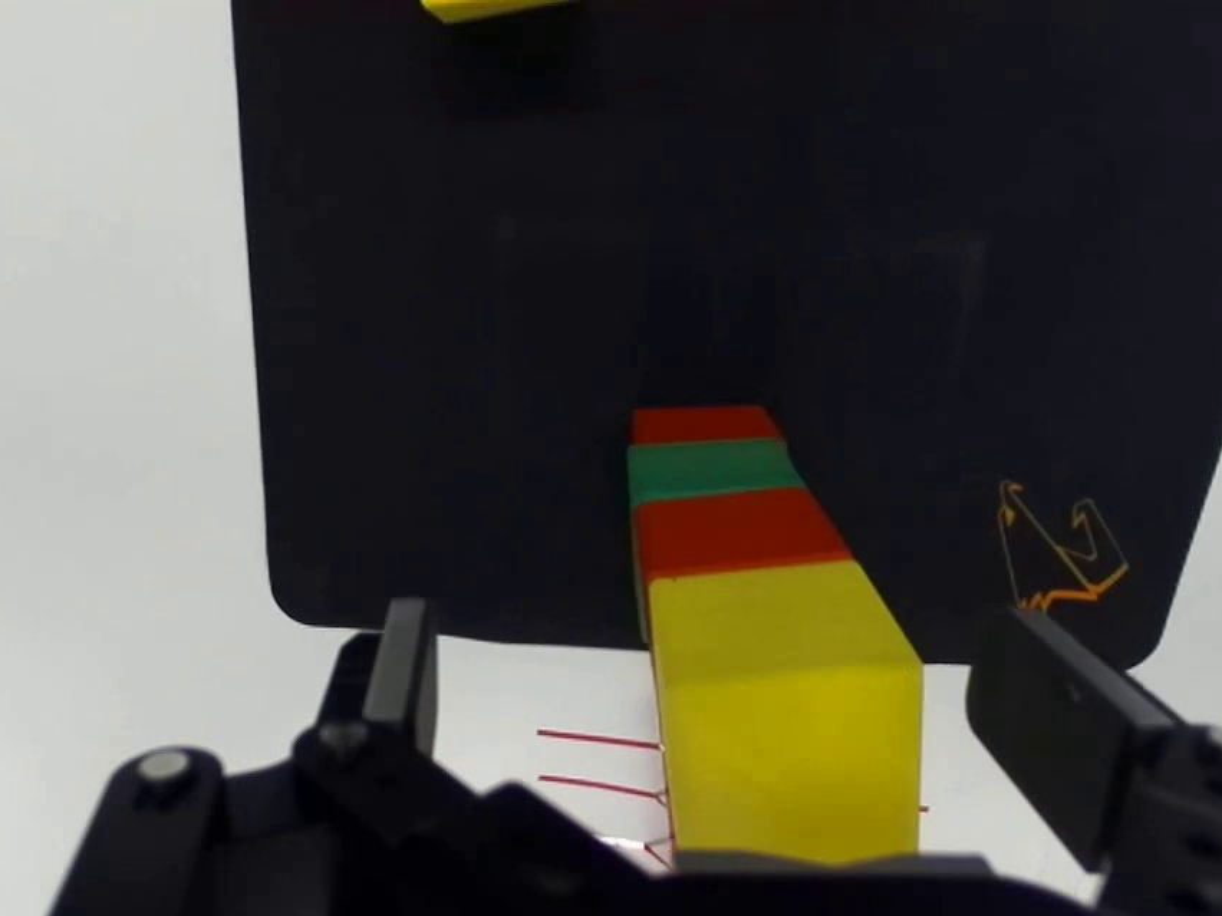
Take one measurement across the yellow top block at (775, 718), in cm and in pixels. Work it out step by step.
Actual size: about 4.8 cm
Edge pixels: (663, 730), (920, 704)
Size in pixels = sqrt((920 - 663)^2 + (730 - 704)^2) = 258 px
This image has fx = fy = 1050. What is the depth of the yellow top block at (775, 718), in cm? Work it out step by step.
Depth = focal length * actual size / size in pixels = 1050 * 4.8 / 258 = 19.5 cm
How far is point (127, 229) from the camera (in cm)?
38.7
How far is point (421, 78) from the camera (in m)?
0.36
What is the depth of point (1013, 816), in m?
0.46
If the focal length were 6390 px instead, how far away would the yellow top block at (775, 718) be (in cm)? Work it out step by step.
Depth = focal length * actual size / size in pixels = 6390 * 4.8 / 258 = 118.9 cm
